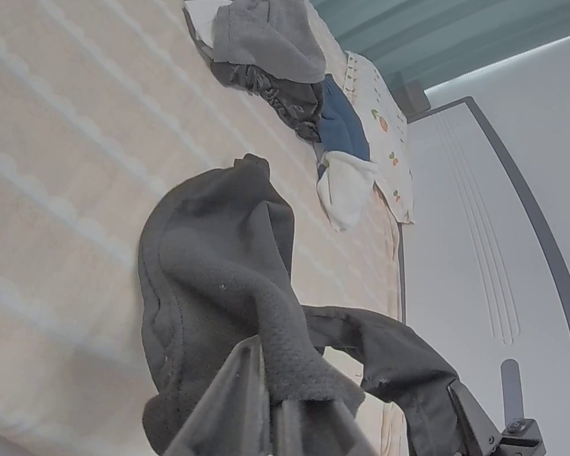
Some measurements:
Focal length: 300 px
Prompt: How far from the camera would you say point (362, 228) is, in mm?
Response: 726 mm

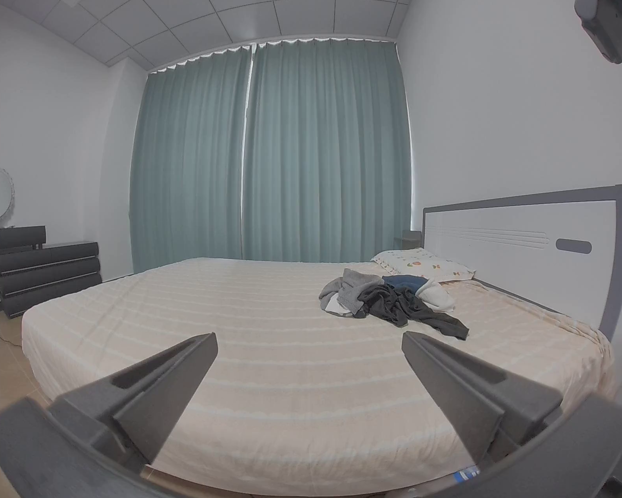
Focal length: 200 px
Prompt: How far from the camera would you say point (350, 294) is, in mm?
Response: 691 mm

